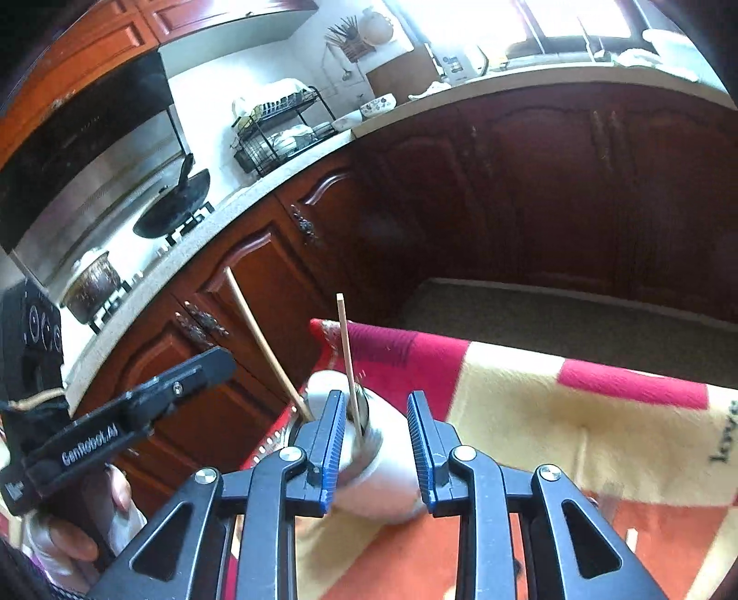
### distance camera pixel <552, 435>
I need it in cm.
19.8 cm

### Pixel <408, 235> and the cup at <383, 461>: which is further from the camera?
pixel <408, 235>

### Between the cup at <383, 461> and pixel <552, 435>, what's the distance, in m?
0.151 m

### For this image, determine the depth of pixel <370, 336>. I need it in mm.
367 mm

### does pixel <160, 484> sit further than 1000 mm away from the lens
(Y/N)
N

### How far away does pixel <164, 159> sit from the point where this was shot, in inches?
30.9 in

